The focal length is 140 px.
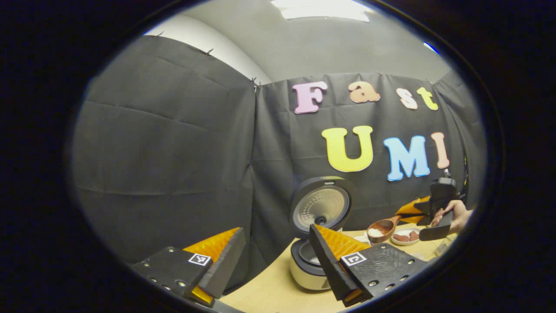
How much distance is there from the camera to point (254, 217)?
3.208ft

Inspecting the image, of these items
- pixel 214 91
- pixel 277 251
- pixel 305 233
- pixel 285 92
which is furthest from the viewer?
pixel 285 92

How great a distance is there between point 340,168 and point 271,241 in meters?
0.83

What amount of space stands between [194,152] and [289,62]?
8.834 feet

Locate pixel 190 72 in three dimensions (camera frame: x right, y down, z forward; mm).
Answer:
(-571, -637, 610)

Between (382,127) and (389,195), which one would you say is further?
(382,127)

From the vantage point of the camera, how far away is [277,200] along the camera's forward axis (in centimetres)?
94.9

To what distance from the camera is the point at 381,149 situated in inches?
28.37

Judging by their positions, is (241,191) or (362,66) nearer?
(241,191)

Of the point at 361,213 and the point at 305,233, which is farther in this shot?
the point at 361,213

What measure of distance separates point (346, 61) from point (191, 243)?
10.810 ft

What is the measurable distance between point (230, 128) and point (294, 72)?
246.6 centimetres

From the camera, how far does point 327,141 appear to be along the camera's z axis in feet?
2.90

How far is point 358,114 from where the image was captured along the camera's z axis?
0.83m

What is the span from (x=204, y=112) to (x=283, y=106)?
25.46 inches

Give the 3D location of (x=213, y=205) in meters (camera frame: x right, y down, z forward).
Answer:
(-0.370, 0.310, 0.697)

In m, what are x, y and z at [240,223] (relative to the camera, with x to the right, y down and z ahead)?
(-0.253, 0.507, 0.824)

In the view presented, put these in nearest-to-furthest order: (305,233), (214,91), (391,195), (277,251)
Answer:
(305,233), (391,195), (214,91), (277,251)

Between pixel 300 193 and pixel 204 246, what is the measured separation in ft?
1.18

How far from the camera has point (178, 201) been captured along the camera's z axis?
1.703ft

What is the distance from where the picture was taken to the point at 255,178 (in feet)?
3.36

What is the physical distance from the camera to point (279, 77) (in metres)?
2.66

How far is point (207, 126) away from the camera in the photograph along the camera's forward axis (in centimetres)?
75.7
